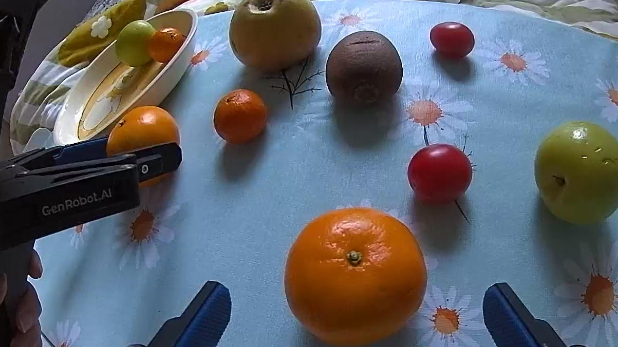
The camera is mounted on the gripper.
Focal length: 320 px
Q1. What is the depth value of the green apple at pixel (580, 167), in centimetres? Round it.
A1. Roughly 12 centimetres.

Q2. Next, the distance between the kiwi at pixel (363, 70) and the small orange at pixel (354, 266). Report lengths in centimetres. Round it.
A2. Approximately 12 centimetres.

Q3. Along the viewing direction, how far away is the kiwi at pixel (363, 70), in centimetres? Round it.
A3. Around 17 centimetres.

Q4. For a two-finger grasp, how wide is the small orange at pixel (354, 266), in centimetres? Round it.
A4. 5 centimetres

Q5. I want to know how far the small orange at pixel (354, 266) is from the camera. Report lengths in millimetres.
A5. I'd estimate 110 millimetres.

